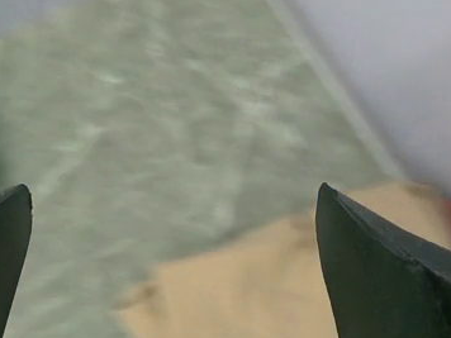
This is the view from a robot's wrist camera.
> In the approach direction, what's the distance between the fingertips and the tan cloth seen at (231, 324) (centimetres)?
Looks like 5.3 centimetres.
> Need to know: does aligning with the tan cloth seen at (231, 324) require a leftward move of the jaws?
No.
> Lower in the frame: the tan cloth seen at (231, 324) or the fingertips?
In the frame, the tan cloth seen at (231, 324) appears lower than the fingertips.
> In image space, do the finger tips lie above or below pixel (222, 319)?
In the frame, the finger tips are above pixel (222, 319).
